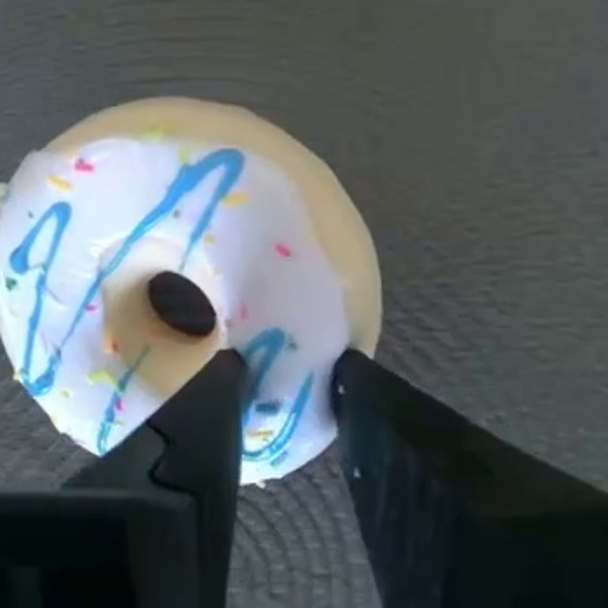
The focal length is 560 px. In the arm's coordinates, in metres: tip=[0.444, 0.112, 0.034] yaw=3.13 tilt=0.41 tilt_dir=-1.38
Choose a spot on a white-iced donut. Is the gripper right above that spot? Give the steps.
White-iced donut: pixel (175, 312)
Going straight down, the gripper lands at: (284, 389)
Gap right in the picture ≈ -0.023 m
Gap up in the picture ≈ 0.015 m
Picture right, in the arm's axes = (cos(yaw), sin(yaw)) = (cos(3.13), sin(3.13)) = (-1.000, 0.012)
Picture up, in the arm's axes = (-sin(yaw), cos(yaw)) = (-0.012, -1.000)
Move = gap right × picture right + gap up × picture up = -0.023 × (-1.000, 0.012) + 0.015 × (-0.012, -1.000) = (0.023, -0.015) m
New position = tip + move = (0.444, 0.112) + (0.023, -0.015) = (0.467, 0.097) m
Length of the move = √(0.023² + (-0.015)²) = 0.027 m
Lined up (within 0.02 m)? 0.027 ≥ 0.02, so no
